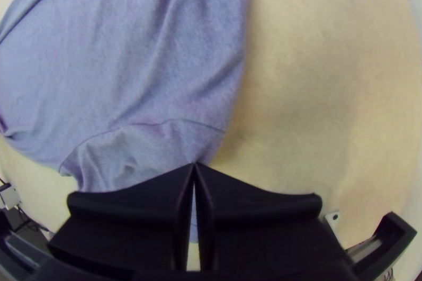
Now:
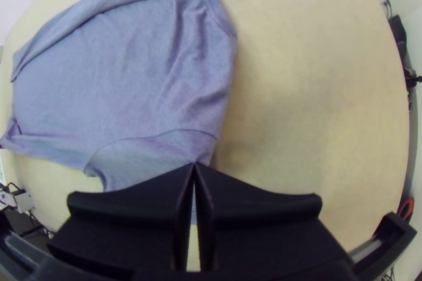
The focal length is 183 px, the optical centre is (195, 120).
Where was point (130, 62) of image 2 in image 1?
[108, 17]
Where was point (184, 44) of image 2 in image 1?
out of view
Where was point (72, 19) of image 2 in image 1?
out of view
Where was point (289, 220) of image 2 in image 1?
on the gripper
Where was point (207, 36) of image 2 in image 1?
out of view
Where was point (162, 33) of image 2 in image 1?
out of view
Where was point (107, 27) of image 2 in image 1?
out of view
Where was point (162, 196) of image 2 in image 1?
on the gripper
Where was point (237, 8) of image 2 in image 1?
out of view
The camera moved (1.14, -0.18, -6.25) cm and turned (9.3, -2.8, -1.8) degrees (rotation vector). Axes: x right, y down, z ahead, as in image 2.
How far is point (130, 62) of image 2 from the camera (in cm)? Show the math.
Match in image 1: (108, 17)
Lens distortion: too large to triangulate
Depth by eye ≈ 23.5 cm
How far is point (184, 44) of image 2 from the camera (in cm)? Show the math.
Match in image 1: out of view, so can't triangulate
Depth by eye ≈ 21.7 cm
